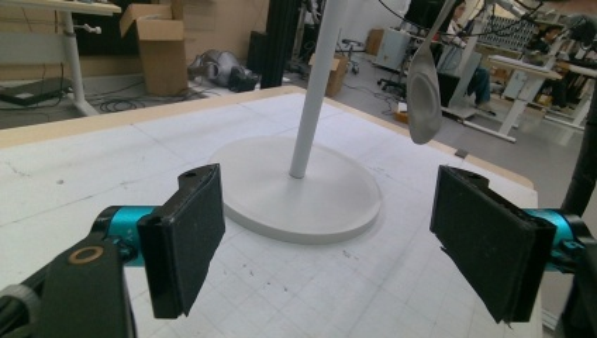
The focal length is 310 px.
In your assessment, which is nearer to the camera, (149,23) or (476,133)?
(149,23)

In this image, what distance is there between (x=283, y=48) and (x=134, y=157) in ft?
4.097

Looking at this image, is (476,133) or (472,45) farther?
(472,45)

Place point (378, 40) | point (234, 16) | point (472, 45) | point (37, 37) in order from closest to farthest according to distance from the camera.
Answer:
1. point (37, 37)
2. point (234, 16)
3. point (472, 45)
4. point (378, 40)

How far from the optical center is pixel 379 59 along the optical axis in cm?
461.7

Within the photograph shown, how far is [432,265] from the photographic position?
0.297m

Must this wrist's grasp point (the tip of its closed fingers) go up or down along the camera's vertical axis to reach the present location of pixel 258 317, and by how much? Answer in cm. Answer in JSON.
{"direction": "down", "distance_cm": 9.7}

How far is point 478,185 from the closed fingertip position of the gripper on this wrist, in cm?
5.0

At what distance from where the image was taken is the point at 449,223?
0.307 ft

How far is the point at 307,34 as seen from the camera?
13.421ft

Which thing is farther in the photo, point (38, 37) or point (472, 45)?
point (472, 45)

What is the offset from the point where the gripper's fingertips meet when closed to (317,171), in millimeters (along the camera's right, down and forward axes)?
(15, -5, 279)

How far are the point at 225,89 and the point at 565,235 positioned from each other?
2.655 metres

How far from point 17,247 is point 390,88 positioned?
4.268 m

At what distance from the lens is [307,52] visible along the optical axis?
412.8 cm

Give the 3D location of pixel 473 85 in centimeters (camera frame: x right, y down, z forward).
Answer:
(224.1, -107.3, 388.6)

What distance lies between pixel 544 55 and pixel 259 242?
4449 millimetres

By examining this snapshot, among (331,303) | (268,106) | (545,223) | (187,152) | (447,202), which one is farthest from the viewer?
(268,106)

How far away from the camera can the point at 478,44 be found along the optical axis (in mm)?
3826

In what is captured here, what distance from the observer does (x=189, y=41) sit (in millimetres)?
2759

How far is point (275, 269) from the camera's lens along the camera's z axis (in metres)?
0.254

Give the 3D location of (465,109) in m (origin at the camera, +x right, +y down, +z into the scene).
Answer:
(2.052, -0.738, 3.744)

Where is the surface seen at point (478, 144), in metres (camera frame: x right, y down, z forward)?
(1.728, -0.238, 2.929)

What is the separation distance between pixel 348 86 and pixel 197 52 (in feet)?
5.857

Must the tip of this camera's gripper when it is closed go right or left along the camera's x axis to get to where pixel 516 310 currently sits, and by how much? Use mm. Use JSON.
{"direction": "right", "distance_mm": 39}

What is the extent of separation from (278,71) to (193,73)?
4.423 ft

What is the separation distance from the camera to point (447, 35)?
3769mm
